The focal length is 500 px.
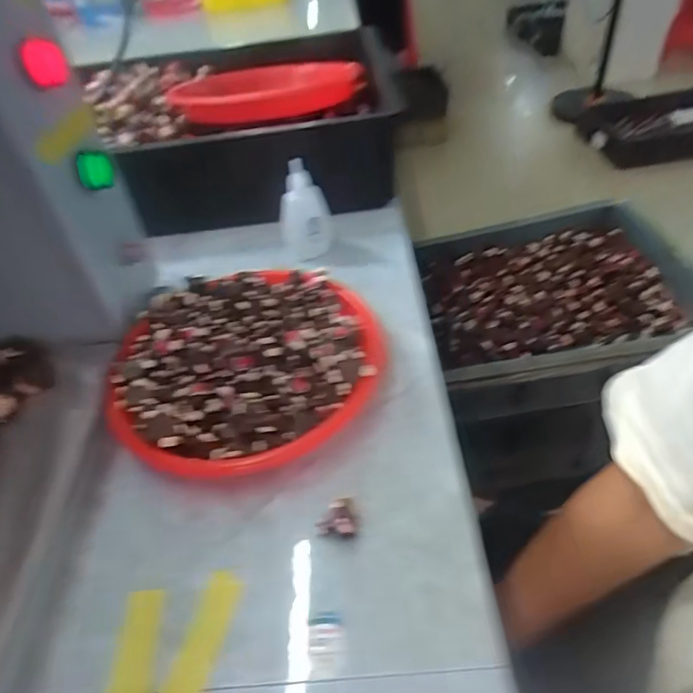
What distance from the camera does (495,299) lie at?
1.028 metres

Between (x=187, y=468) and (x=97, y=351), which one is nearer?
(x=187, y=468)

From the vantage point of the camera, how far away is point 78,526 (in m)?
0.304

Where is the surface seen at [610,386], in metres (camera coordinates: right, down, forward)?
(0.203, 0.031, 0.388)

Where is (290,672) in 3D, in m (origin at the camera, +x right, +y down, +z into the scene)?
(-0.027, 0.158, 0.244)

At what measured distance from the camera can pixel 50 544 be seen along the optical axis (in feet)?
0.968

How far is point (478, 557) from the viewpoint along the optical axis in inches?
10.82

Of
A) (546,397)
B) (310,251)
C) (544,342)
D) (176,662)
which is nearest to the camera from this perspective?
(176,662)

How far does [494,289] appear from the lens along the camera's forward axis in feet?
3.448

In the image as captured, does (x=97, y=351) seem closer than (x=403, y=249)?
Yes

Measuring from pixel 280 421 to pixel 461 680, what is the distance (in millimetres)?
167

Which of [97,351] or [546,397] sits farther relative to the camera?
[546,397]

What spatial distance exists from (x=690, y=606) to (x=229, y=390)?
0.375 m

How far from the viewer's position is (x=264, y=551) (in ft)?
0.940

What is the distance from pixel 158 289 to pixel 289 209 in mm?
149

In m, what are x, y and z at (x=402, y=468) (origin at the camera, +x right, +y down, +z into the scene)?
(0.035, 0.077, 0.316)

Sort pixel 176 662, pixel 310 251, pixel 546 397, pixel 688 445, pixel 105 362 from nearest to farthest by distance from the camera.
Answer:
pixel 176 662
pixel 688 445
pixel 105 362
pixel 310 251
pixel 546 397

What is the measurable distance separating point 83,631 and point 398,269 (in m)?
0.356

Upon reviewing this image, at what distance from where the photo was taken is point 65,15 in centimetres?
158.2

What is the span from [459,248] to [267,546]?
92.0cm

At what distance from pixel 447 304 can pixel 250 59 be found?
1.841ft

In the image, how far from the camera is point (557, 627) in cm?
41.1

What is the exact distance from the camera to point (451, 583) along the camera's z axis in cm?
26.6
